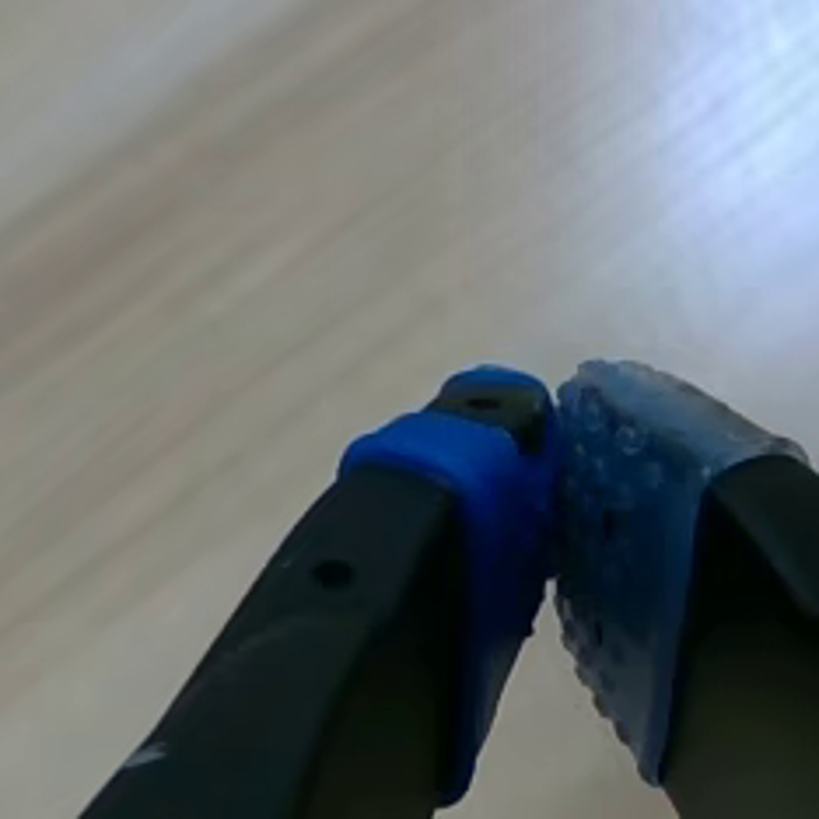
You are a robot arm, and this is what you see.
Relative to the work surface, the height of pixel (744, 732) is 3.4 inches.
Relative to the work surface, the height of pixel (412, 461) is 3.6 inches.
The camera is 7.6 inches above the work surface.
